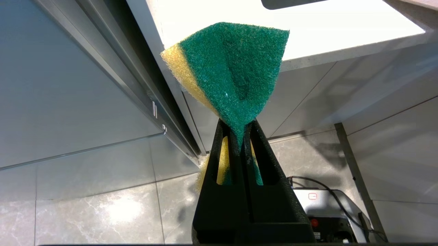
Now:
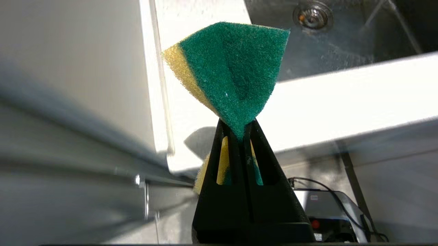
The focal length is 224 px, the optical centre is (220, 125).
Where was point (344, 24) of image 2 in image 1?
out of view
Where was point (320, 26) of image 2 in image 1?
out of view
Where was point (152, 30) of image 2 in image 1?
out of view
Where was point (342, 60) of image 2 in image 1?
hidden
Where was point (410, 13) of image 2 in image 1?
out of view
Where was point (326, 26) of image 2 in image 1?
out of view
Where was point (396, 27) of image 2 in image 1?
out of view
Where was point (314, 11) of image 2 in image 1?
out of view
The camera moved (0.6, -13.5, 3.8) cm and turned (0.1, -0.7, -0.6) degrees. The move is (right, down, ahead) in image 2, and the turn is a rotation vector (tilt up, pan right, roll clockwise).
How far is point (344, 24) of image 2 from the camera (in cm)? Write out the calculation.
Match in image 1: out of view, so can't triangulate
Depth by eye ~ 66.4 cm
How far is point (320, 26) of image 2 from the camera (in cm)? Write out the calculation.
Match in image 1: out of view, so can't triangulate
Depth by eye ~ 66.5 cm
